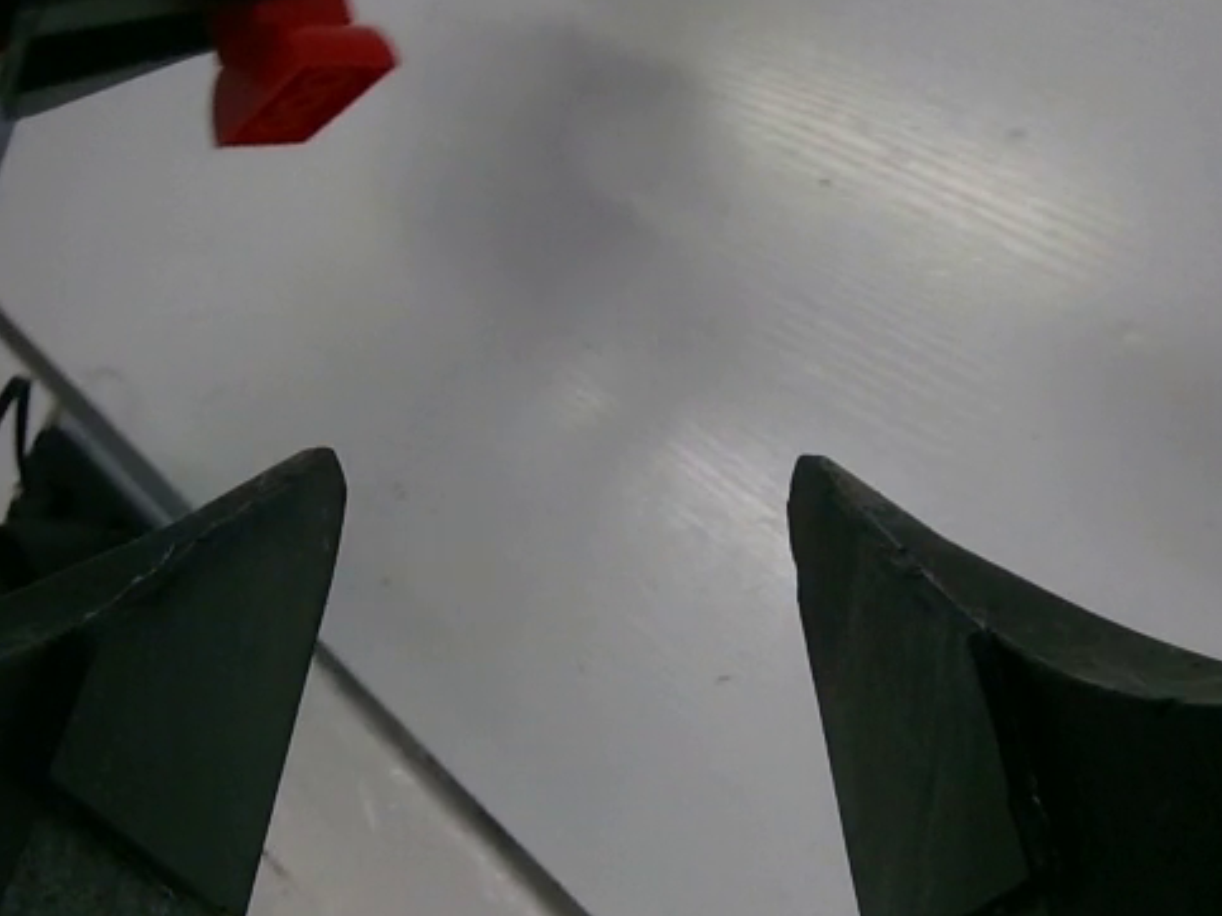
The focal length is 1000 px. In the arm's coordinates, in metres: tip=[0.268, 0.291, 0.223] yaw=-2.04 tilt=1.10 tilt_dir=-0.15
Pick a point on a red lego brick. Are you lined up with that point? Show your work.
Red lego brick: at (287, 82)
Going straight down, the gripper lands at: (918, 482)
Error right in the picture ≈ -0.129 m
Error up in the picture ≈ 0.110 m
Picture right, in the arm's axes = (cos(yaw), sin(yaw)) = (cos(-2.04), sin(-2.04)) = (-0.452, -0.892)
Picture up, in the arm's axes = (-sin(yaw), cos(yaw)) = (0.892, -0.452)
Move = error right × picture right + error up × picture up = -0.129 × (-0.452, -0.892) + 0.110 × (0.892, -0.452) = (0.156, 0.065) m
New position = tip + move = (0.268, 0.291) + (0.156, 0.065) = (0.424, 0.356) m
Distance to move = √(0.156² + 0.065²) = 0.169 m
Lined up (within 0.02 m)? 0.169 ≥ 0.02, so no
